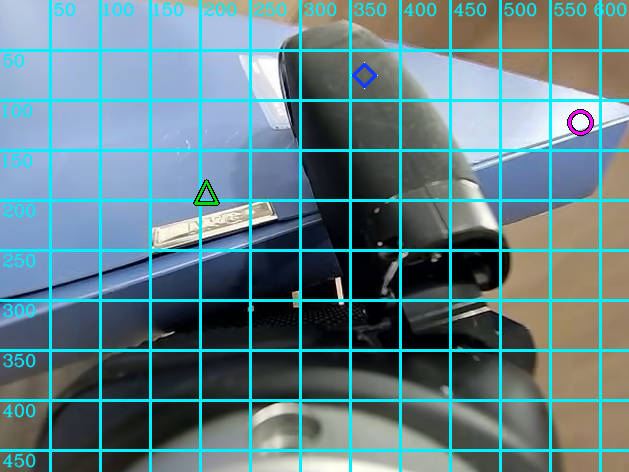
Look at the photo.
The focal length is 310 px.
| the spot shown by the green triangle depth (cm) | 11 |
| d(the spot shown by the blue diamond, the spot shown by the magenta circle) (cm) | 10 |
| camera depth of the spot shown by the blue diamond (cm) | 7 |
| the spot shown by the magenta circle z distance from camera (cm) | 12 |
